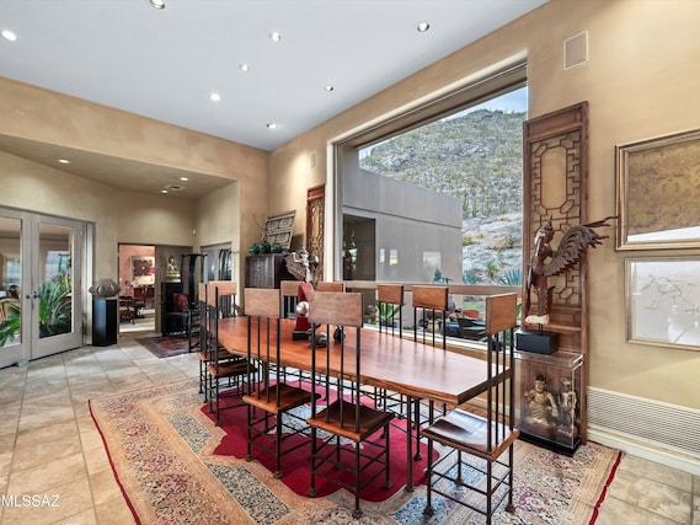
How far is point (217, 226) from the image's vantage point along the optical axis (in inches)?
277

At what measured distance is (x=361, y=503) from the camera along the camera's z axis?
1994 millimetres

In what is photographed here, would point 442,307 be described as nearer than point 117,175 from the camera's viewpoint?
Yes

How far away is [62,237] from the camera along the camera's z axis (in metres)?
5.85

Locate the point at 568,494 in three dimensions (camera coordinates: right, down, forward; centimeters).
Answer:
(134, 143, 210)

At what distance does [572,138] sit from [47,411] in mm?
5537

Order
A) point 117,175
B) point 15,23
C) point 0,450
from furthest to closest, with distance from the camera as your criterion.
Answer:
point 117,175
point 15,23
point 0,450

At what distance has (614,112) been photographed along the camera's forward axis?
106 inches

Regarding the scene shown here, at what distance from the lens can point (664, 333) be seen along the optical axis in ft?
8.10

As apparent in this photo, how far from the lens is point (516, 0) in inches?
118

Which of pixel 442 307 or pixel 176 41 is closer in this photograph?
pixel 442 307

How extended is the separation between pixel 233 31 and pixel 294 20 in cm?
66

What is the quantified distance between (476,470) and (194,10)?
4362mm

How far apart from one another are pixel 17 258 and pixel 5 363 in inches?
60.4

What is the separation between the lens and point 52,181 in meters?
5.45

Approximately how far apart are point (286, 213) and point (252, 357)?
162 inches

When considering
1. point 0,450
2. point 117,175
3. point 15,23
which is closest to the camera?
point 0,450

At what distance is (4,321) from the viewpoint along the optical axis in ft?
15.9

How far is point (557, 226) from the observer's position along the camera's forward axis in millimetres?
2948

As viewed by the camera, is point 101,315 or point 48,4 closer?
point 48,4

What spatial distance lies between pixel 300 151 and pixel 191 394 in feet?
13.6

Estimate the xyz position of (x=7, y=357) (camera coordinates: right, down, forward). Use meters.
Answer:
(-4.96, 1.37, 4.83)

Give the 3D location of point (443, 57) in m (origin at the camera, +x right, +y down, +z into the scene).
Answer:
(1.04, -2.31, 3.82)
